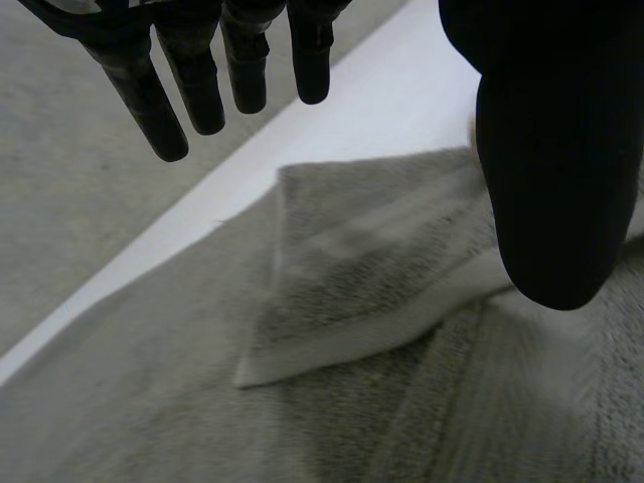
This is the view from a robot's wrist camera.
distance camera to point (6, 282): 20 inches
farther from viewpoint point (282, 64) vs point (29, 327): point (282, 64)
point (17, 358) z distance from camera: 19 inches
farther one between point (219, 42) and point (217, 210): point (219, 42)
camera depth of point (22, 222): 20 inches
